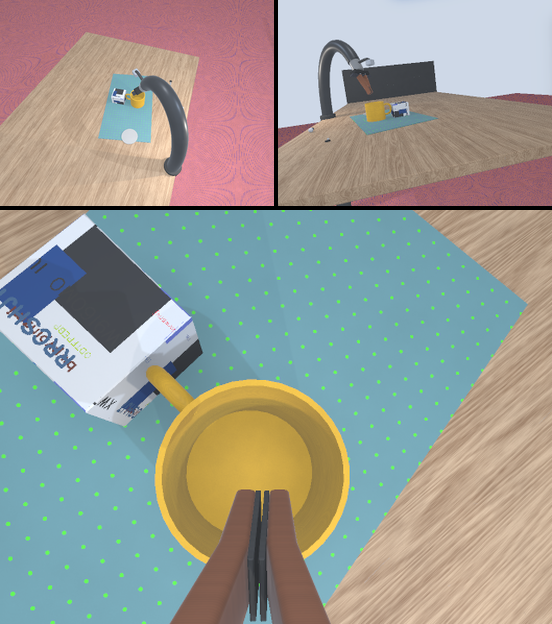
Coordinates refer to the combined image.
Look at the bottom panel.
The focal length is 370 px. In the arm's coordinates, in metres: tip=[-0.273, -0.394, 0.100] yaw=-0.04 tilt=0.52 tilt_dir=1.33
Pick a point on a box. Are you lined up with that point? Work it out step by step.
Box: at (92, 321)
Where the gripper would land: (251, 492)
Offset right in the picture: about -0.085 m
Offset up in the picture: about 0.092 m
Picture right, in the arm's axes = (cos(yaw), sin(yaw)) = (cos(-0.04), sin(-0.04)) = (0.999, -0.040)
Picture up, in the arm's axes = (-sin(yaw), cos(yaw)) = (0.040, 0.999)
Move = offset right * picture right + offset up * picture up = -0.085 * (0.999, -0.040) + 0.092 * (0.040, 0.999) = (-0.081, 0.095) m
New position = tip + move = (-0.273, -0.394) + (-0.081, 0.095) = (-0.354, -0.299) m
Distance to move = sqrt((-0.081)^2 + 0.095^2) = 0.125 m
Lined up (within 0.02 m)? 0.125 >= 0.02, so no
